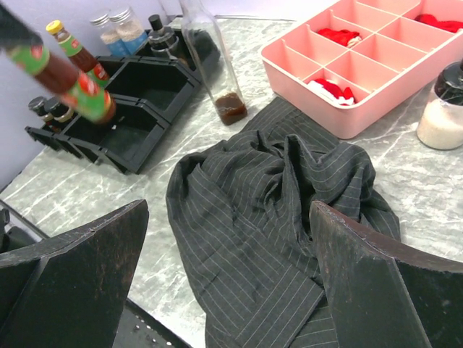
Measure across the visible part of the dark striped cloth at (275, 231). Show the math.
Physical size ≈ 27.6 cm
Endpoints: (182, 260), (383, 199)
Apparent size = √((383 - 182)² + (260 - 199)²) = 210 px
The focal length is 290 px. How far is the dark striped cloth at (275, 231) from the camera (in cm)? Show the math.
Depth = focal length × physical size / apparent size = 290 × 27.6 / 210 = 38.1 cm
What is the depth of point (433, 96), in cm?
37.2
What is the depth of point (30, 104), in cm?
59.9
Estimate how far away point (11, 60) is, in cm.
34.6
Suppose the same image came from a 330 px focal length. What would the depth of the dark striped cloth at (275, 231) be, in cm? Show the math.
Depth = focal length × physical size / apparent size = 330 × 27.6 / 210 = 43.4 cm
